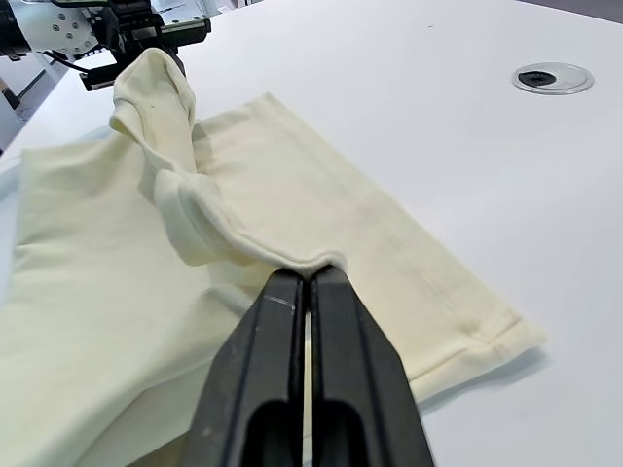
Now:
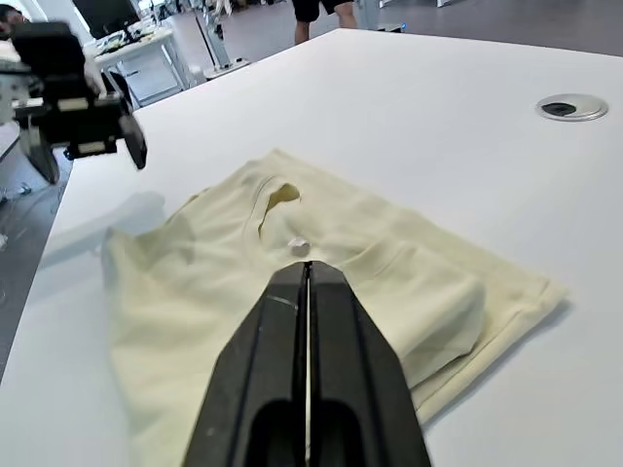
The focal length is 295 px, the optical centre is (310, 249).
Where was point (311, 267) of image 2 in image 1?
on the gripper
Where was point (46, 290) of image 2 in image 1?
out of view
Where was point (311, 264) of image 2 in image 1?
on the gripper
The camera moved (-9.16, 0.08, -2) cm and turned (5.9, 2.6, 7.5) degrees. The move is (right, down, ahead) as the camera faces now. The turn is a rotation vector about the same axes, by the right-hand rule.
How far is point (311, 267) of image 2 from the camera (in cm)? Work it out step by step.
Same point in image 1: it moves with the camera, so can't triangulate
Estimated depth ~ 9.1 cm
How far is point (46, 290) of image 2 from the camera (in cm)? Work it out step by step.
Same point in image 1: out of view, so can't triangulate
Estimated depth ~ 29.2 cm
